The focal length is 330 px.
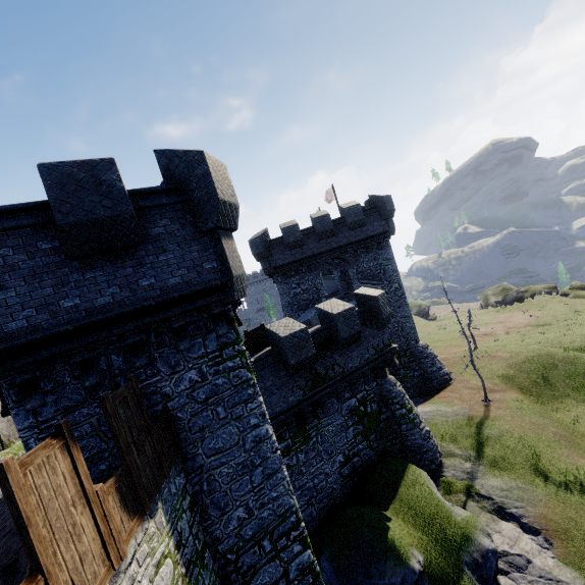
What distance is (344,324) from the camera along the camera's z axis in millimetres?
15581

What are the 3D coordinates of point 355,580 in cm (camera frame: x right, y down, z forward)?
(237, 1096, 1245)

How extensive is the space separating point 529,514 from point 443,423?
6.82 meters

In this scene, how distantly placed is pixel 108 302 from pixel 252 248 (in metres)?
19.5

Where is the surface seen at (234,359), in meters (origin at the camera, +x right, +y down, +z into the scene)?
(-1.52, 1.74, 8.49)

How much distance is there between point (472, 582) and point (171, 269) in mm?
14621

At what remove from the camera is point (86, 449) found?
662 cm

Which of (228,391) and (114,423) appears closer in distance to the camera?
(114,423)

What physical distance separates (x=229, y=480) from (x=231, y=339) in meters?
3.46

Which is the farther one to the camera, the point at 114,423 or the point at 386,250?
the point at 386,250

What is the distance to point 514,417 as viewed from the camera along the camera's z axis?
19696 mm

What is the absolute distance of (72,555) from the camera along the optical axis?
12.8 ft

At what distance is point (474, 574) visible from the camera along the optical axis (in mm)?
11789

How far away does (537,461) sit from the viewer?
16100 millimetres

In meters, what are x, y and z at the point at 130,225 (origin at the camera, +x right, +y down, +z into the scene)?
(-3.38, -1.40, 6.74)

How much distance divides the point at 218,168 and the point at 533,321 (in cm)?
4935

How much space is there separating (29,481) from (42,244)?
4460mm

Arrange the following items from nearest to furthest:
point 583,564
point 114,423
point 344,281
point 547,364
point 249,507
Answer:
1. point 114,423
2. point 249,507
3. point 583,564
4. point 547,364
5. point 344,281

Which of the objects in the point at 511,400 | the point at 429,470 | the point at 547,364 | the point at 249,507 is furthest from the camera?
the point at 547,364

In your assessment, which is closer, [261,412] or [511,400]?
[261,412]

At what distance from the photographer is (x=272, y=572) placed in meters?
8.35

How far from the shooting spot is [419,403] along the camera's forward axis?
79.0 ft

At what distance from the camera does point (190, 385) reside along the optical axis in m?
7.83
